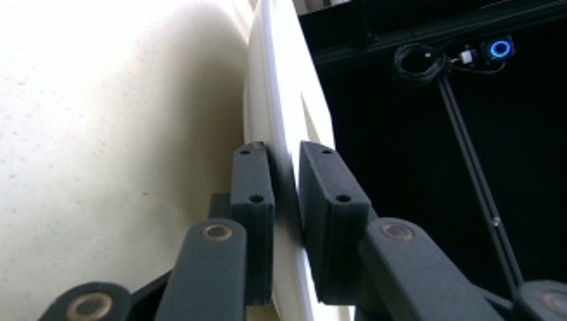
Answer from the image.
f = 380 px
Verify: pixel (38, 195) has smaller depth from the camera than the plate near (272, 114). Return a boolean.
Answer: true
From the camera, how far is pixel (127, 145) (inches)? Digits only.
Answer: 4.0
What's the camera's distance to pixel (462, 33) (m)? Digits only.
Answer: 1.327
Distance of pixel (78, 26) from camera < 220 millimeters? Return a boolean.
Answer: true
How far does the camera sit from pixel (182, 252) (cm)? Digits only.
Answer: 6.2
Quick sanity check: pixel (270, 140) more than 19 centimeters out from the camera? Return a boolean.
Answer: false
